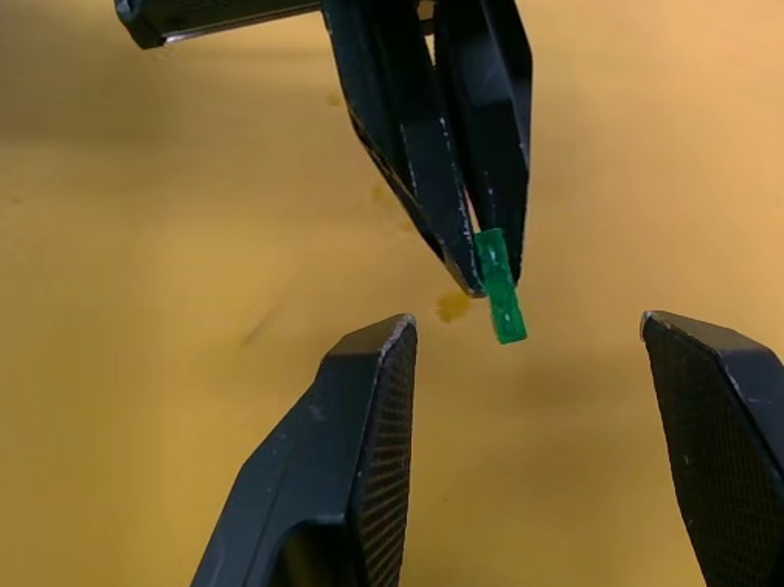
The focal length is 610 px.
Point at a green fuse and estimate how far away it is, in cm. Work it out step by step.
Pixel: (492, 249)
Edge pixels: (486, 230), (512, 340)
Span in the image = sqrt((512 - 486)^2 + (340 - 230)^2) = 113 px
Real span: about 2.0 cm
Depth = focal length * real span / span in the image = 610 * 2.0 / 113 = 10.8 cm
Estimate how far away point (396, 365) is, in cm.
8.3
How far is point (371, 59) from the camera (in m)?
0.111
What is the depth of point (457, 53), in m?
0.111
